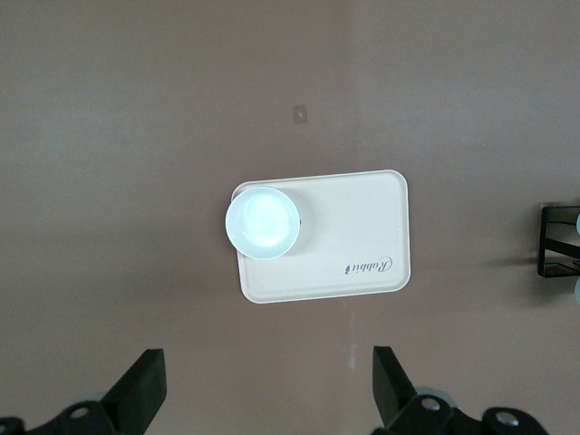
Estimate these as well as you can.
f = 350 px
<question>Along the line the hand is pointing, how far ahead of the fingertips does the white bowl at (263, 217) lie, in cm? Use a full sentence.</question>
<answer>Only counting the approach direction, the white bowl at (263, 217) is forward of the fingertip plane by 43.9 centimetres.</answer>
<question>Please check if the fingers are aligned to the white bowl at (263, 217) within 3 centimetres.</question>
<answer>no</answer>
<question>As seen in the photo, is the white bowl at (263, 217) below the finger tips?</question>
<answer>No.</answer>
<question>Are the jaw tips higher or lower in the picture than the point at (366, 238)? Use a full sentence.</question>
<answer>In the picture, the jaw tips appear lower than the point at (366, 238).</answer>
